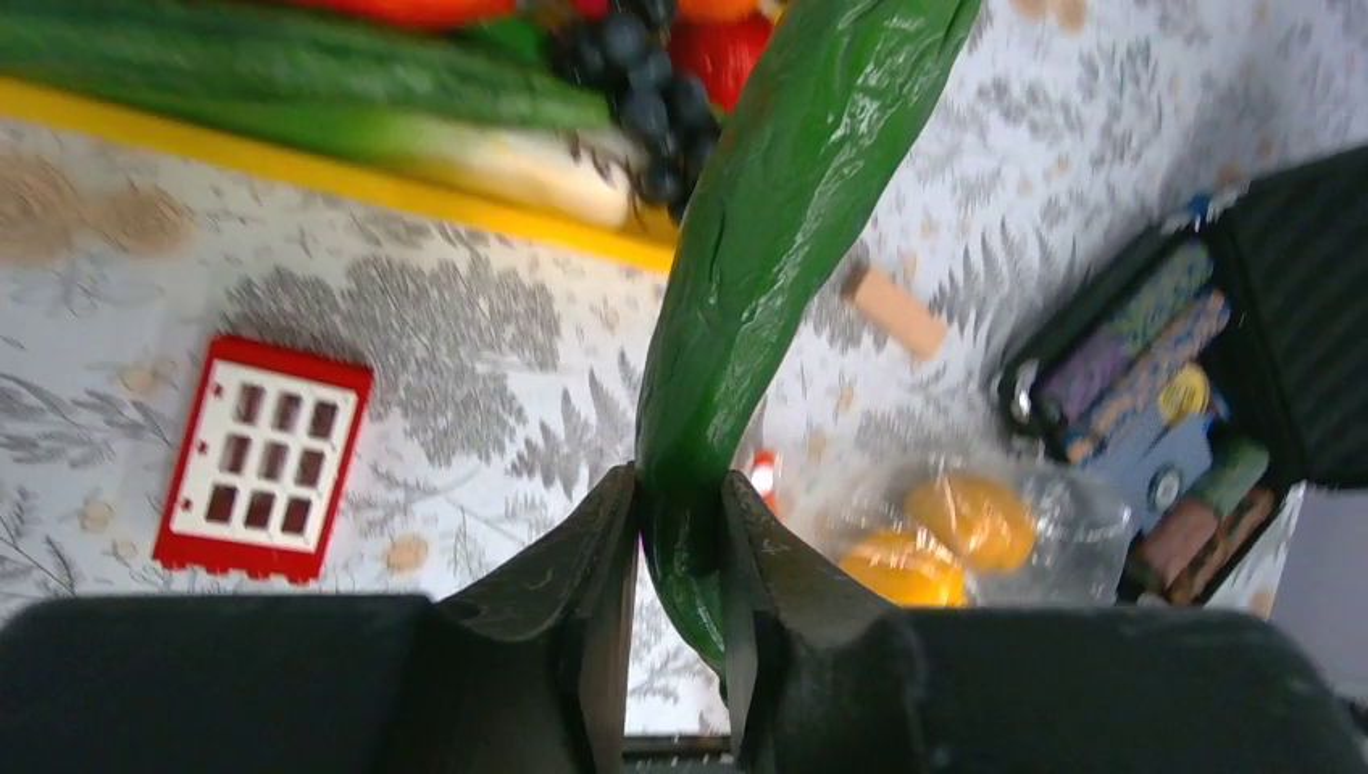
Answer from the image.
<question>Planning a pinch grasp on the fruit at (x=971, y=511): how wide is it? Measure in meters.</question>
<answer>0.079 m.</answer>
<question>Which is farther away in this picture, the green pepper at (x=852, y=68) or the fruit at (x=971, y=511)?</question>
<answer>The fruit.</answer>
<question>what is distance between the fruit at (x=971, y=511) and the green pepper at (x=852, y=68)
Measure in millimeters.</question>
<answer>385 mm.</answer>
